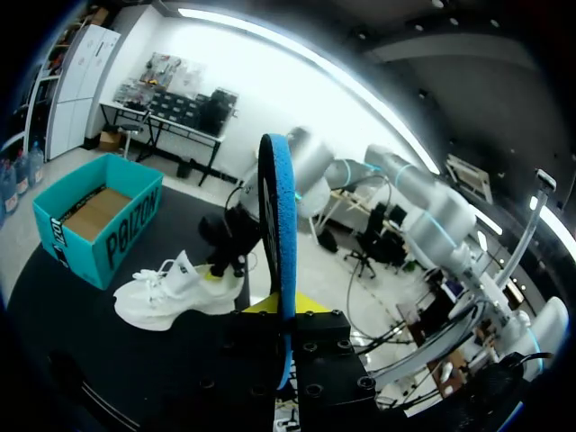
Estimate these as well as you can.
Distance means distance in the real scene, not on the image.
The distance from pixel (397, 306) to pixel (427, 146) is 3.51 m.
The distance from pixel (320, 125) to pixel (220, 204) is 2.00 m.
The distance from pixel (301, 114) to pixel (178, 363) is 3.13 m.
Of pixel (427, 146) and pixel (220, 204), nearest the camera position is pixel (220, 204).
Looking through the camera, pixel (301, 114) is about 2.65 m away.
Checking pixel (178, 363) against pixel (314, 71), the farther from the camera turns out to be pixel (314, 71).
The z-distance from the camera to pixel (320, 125) is 2.80 m.
From where the picture was taken, pixel (397, 306) is about 0.97 m away.
